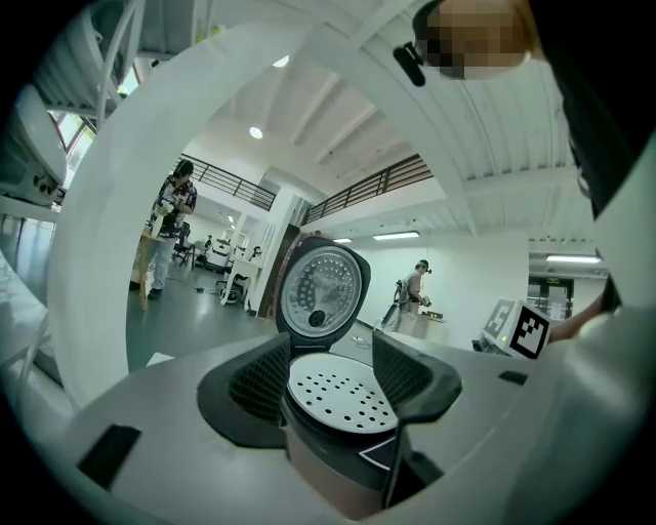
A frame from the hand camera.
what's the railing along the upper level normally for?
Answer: it keeps people from falling off the edge.
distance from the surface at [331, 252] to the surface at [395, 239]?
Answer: 3.94 meters
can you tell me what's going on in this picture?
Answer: a gripper's dark jaws are in front of an open cooker-like appliance with a white plate full of holes, in a big white room with people around.
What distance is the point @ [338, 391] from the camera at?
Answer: 0.27 meters
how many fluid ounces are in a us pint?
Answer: there are 16 us fluid ounces in a us pint.
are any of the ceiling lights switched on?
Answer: yes, some of the ceiling lights are on.
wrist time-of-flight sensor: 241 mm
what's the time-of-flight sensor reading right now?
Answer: 241 mm
